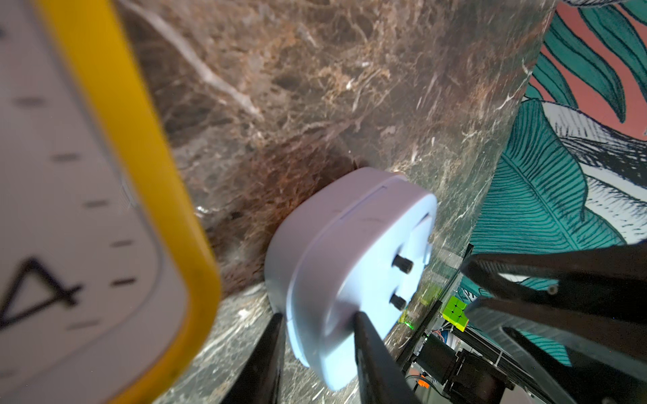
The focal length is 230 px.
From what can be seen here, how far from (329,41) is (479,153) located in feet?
1.055

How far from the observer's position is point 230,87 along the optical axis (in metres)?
0.069

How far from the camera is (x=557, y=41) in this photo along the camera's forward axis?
0.409 metres

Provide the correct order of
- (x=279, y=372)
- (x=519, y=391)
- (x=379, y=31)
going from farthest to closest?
(x=519, y=391)
(x=379, y=31)
(x=279, y=372)

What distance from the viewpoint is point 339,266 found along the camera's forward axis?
0.265 ft

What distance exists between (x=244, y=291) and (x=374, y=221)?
0.209ft

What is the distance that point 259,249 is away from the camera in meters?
0.099

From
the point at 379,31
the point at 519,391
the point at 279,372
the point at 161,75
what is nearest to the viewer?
the point at 161,75

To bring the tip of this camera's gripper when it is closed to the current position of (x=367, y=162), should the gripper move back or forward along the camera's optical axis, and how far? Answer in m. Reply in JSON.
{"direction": "forward", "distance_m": 0.038}

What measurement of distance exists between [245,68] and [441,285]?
55.3cm

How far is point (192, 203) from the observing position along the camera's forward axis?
7.3cm

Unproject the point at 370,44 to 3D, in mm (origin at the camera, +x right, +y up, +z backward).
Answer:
(24, 64, -103)

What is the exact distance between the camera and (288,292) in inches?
3.43

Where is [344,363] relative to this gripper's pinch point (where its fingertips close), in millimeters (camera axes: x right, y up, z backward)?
(12, -19, -5)

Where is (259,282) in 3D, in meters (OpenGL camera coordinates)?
(-0.027, -0.038, -0.105)

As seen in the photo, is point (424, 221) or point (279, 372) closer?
point (279, 372)

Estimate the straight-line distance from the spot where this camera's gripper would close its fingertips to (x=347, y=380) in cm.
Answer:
3.8

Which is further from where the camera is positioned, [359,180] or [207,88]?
[359,180]

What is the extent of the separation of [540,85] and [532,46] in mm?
175

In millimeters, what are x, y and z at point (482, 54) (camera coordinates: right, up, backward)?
(146, 118, -201)

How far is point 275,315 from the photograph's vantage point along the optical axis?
3.58 inches

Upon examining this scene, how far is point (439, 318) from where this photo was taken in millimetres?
552

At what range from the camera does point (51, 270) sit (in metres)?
0.033

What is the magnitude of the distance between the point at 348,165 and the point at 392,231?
0.147 ft

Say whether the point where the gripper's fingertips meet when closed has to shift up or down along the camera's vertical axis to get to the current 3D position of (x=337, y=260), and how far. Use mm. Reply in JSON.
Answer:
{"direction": "up", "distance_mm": 29}

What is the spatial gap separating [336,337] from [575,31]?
2.028 feet

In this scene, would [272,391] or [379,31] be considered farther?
[379,31]
